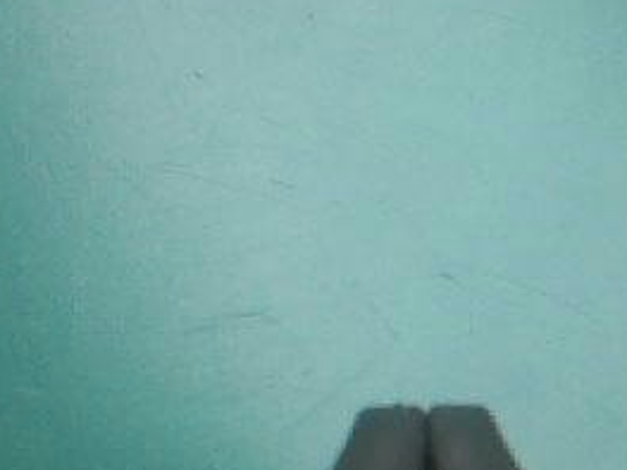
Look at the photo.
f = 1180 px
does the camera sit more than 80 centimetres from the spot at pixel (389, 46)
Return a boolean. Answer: false
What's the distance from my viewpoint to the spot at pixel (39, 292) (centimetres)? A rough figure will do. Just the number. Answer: 36
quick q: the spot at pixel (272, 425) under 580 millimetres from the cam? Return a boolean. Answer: true
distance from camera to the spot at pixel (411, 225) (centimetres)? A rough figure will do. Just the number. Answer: 37
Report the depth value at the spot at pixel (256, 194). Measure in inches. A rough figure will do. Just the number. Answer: 14
